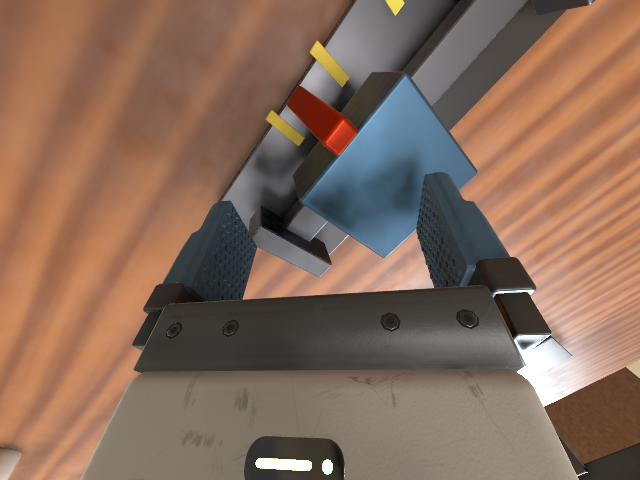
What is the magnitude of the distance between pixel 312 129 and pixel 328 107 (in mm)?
12

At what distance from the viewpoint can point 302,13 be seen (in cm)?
15.6

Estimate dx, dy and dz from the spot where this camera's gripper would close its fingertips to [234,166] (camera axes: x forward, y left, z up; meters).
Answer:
(0.070, 0.075, 0.048)

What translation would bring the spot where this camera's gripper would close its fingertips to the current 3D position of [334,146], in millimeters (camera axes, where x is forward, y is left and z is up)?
(-28, -2, 27)

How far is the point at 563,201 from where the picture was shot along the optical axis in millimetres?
301

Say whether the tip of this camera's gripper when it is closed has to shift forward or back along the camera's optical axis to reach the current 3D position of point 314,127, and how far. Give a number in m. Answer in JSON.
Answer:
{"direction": "back", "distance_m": 0.021}

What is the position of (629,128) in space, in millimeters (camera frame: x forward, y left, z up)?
(257, -330, 119)

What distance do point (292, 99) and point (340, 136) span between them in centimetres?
6.4

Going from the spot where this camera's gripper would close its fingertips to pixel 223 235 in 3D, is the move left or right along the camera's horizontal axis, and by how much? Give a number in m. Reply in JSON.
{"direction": "left", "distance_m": 0.050}

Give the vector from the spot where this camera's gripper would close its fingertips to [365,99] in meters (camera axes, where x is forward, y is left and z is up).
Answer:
(-0.010, -0.019, 0.058)

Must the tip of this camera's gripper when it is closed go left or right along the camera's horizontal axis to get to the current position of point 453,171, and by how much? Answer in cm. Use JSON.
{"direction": "right", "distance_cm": 7.0}

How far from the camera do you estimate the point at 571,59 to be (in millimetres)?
205

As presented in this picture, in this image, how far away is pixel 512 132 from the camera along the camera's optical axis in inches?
9.17

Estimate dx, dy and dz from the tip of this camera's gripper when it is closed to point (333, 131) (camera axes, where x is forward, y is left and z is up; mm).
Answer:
(-32, -2, 31)

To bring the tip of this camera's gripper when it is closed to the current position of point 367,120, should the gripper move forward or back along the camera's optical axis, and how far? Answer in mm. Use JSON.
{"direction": "back", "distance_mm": 21}

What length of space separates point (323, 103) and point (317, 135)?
1.9 centimetres

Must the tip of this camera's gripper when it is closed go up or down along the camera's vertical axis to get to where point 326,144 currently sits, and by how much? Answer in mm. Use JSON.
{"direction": "up", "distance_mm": 27}

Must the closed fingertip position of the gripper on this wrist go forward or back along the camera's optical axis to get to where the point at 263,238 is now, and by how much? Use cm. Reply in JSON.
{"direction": "forward", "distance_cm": 4.2}

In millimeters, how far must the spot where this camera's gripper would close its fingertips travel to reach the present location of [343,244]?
143

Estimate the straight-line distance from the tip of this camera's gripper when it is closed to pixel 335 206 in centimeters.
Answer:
0.7
